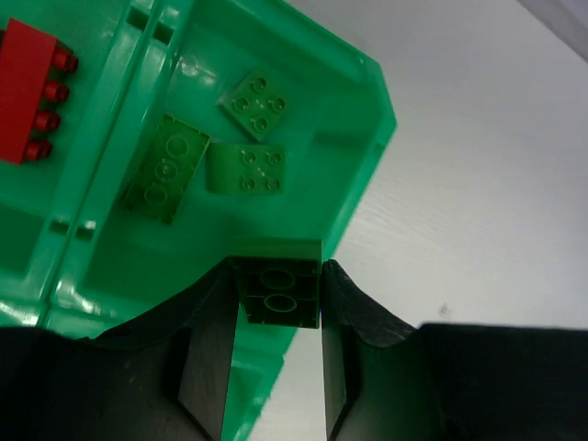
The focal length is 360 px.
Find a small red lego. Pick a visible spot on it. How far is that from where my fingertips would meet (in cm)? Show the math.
Where the fingertips would meet: pixel (277, 267), depth ≈ 14.9 cm
Small red lego: pixel (35, 60), depth ≈ 16.4 cm
Forward = object depth - fingertip depth = 16.4 - 14.9 = 1.5 cm
Right of the fingertips ≈ -11.3 cm
Down from the fingertips ≈ -9.4 cm
Straight-line distance = √(forward² + right² + down²) = √(1.5² + (-11.3)² + (-9.4)²) = 14.8 cm
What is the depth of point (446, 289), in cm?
33.7
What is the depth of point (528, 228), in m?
0.35
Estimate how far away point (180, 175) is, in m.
0.22
